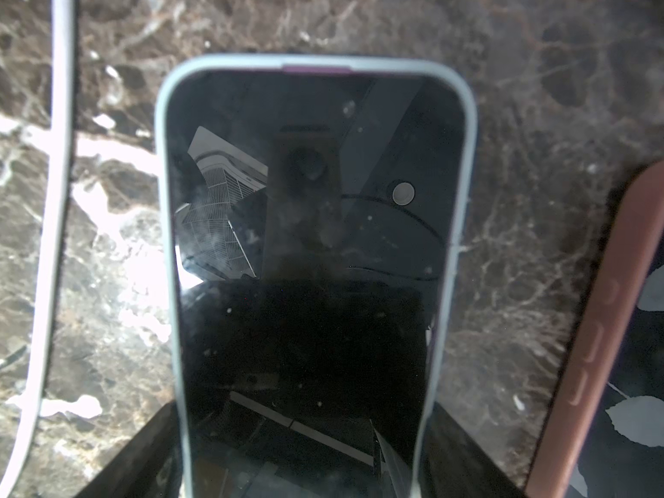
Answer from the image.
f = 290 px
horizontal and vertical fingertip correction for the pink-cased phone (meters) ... right by 0.084, then up by 0.008
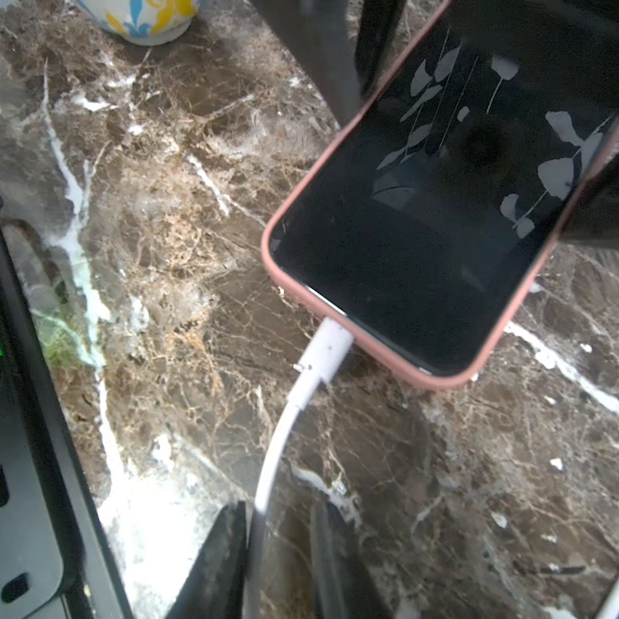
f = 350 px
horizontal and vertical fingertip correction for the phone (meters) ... right by 0.039, then up by 0.062
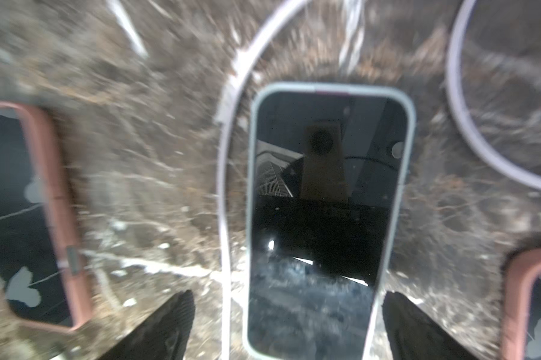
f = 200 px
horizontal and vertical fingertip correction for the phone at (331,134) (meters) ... right by 0.023, then up by 0.063
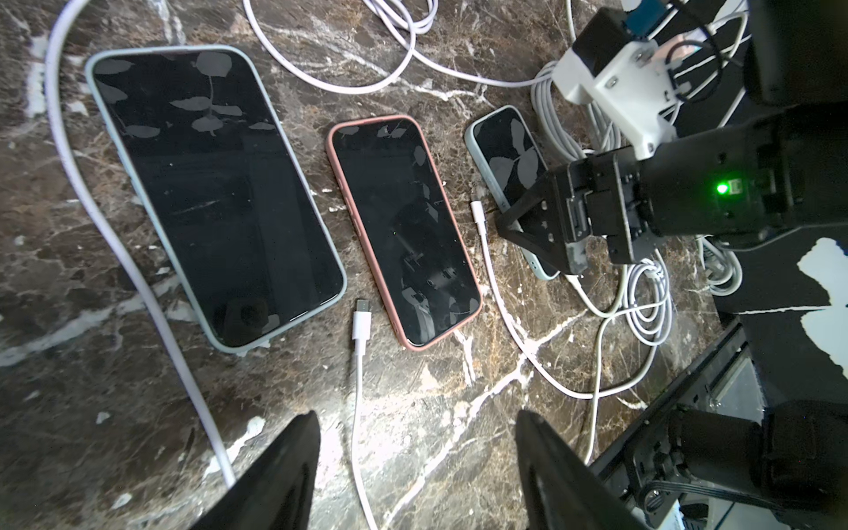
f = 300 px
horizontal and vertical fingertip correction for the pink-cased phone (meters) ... left by 0.013, then up by 0.075
